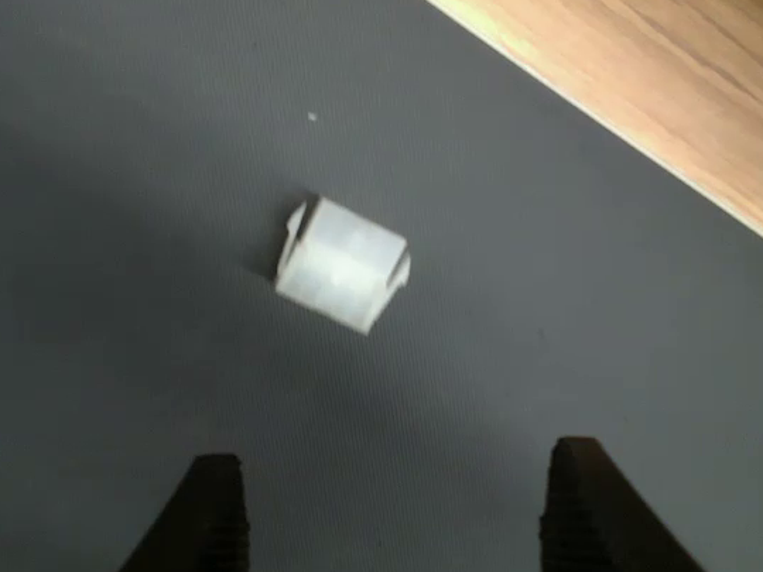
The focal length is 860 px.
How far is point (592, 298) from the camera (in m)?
0.226
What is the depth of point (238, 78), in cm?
20.8
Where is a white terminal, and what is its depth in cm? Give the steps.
Pixel: (339, 264)
Edge pixels: (286, 237), (394, 292)
Size in pixels = sqrt((394 - 286)**2 + (292 - 237)**2) = 121 px
Physical size ~ 3.0 cm
Depth = focal length * physical size / size in pixels = 860 * 3.0 / 121 = 21.3 cm
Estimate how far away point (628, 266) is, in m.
0.225
